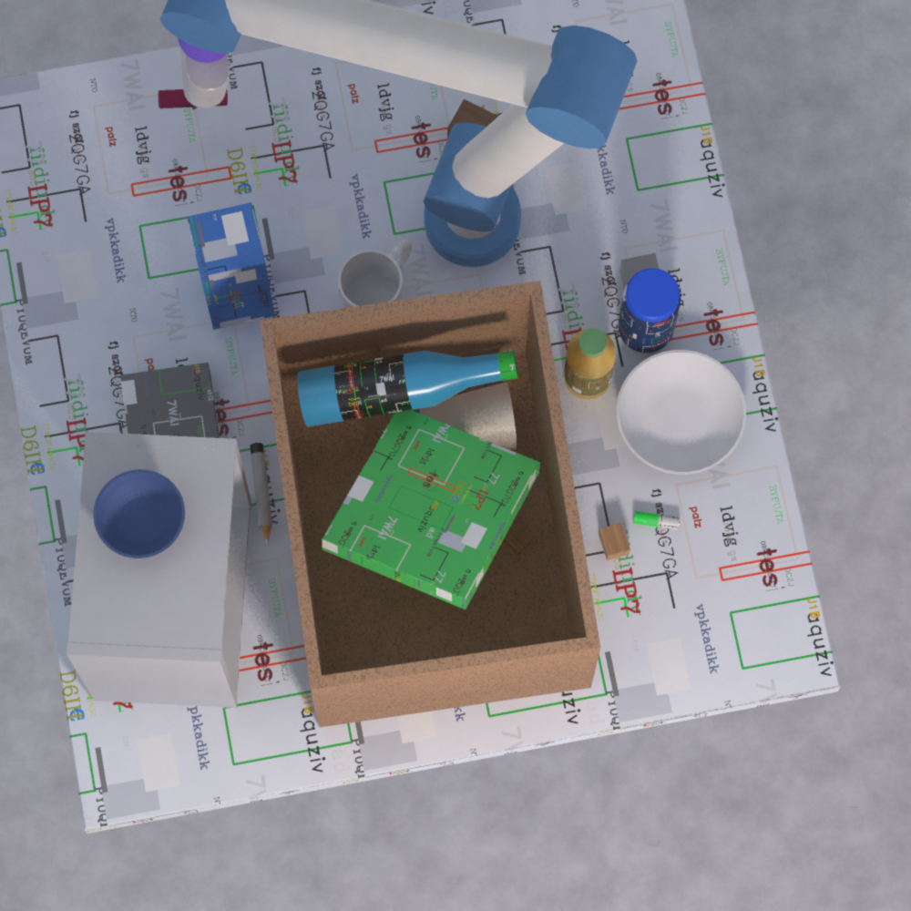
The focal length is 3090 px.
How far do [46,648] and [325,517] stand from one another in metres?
0.80

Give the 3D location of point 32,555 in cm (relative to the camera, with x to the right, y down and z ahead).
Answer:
(-56.6, 13.3, 412.8)

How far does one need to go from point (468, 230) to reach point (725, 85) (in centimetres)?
97.2

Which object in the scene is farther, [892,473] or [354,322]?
[892,473]

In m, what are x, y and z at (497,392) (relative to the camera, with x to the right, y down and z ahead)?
(0.047, -0.070, 3.390)

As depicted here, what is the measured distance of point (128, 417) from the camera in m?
3.42

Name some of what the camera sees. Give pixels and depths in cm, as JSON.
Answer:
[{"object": "block", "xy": [614, 541], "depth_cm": 339.2}, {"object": "battery", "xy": [656, 520], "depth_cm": 341.0}]

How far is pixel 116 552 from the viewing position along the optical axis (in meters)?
3.12

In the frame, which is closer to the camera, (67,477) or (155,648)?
(155,648)

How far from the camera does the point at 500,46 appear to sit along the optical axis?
3025 mm

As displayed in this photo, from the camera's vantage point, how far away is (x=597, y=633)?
3.17 m

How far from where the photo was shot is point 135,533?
3.15 meters

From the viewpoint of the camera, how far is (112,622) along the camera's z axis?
3.13 meters

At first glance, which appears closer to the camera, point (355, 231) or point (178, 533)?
point (178, 533)

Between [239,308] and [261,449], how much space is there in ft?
0.52

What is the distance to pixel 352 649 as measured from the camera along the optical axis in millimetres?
3383

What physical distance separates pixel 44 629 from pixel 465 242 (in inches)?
37.95

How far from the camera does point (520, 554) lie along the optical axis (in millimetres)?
3411
